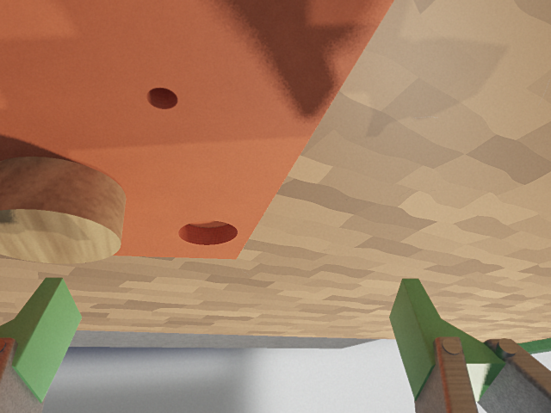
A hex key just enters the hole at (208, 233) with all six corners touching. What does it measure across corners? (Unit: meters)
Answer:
roughly 0.030 m
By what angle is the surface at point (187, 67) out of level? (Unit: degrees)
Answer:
roughly 0 degrees
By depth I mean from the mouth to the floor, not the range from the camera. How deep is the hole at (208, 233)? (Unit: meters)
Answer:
roughly 0.010 m
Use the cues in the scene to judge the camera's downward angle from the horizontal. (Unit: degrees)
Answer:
roughly 28 degrees
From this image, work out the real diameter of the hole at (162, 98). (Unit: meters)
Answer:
roughly 0.009 m
